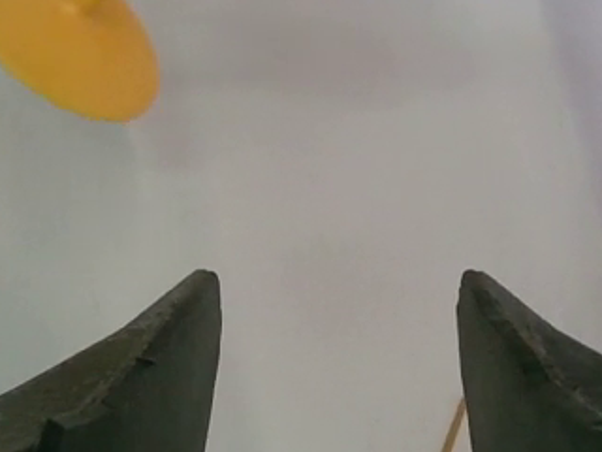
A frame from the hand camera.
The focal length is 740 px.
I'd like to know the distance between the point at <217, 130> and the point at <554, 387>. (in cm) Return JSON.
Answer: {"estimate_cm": 31.2}
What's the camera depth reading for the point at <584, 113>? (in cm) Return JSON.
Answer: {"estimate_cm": 74.8}
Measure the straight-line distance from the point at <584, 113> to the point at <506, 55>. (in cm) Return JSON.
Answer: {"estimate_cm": 15.3}
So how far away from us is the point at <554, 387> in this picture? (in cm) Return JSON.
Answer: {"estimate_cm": 8.7}
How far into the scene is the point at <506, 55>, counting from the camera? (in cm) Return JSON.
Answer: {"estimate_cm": 64.9}
